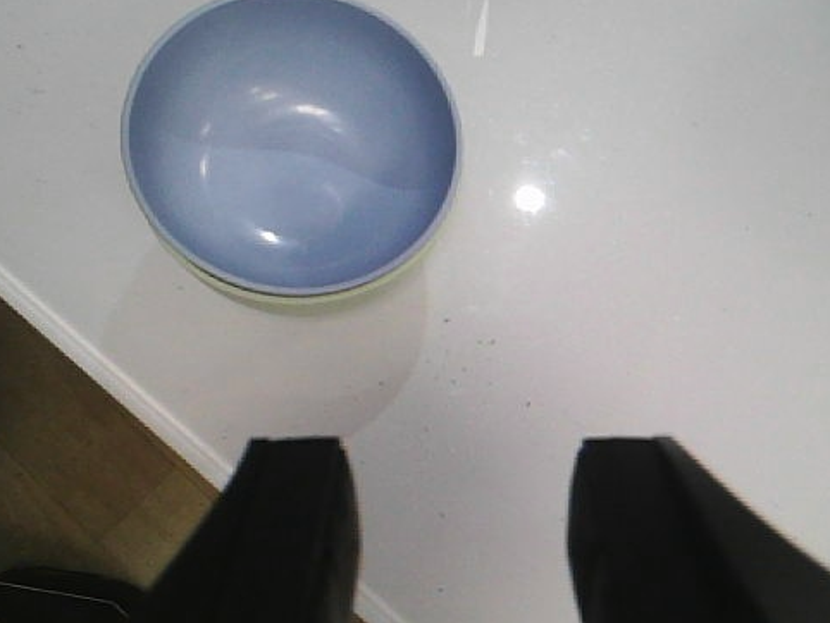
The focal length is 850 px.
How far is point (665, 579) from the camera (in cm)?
8.7
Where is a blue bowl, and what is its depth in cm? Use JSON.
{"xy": [293, 126], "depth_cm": 39.8}
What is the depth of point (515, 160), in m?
0.433
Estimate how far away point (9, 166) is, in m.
0.410
